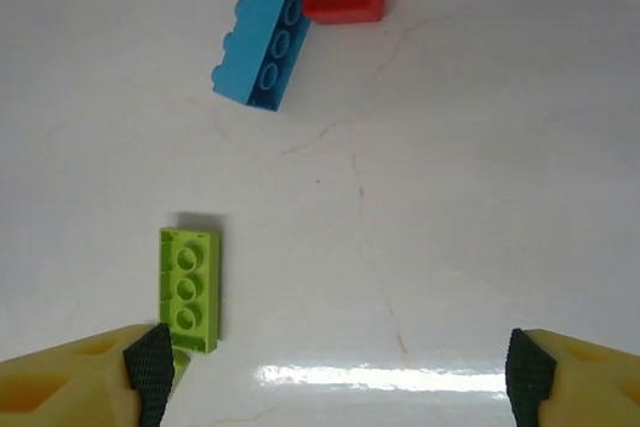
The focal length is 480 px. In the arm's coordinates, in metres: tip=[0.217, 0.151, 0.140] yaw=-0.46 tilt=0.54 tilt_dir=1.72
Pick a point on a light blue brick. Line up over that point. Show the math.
Light blue brick: at (261, 46)
Where the gripper would land: (431, 246)
Gap right in the picture ≈ -0.070 m
Gap up in the picture ≈ 0.088 m
Picture right, in the arm's axes = (cos(yaw), sin(yaw)) = (cos(-0.46), sin(-0.46)) = (0.896, -0.444)
Picture up, in the arm's axes = (-sin(yaw), cos(yaw)) = (0.444, 0.896)
Move = gap right × picture right + gap up × picture up = -0.070 × (0.896, -0.444) + 0.088 × (0.444, 0.896) = (-0.024, 0.110) m
New position = tip + move = (0.217, 0.151) + (-0.024, 0.110) = (0.193, 0.261) m
Length of the move = √((-0.024)² + 0.110²) = 0.113 m
Already lined up (within 0.02 m)? 0.113 ≥ 0.02, so no
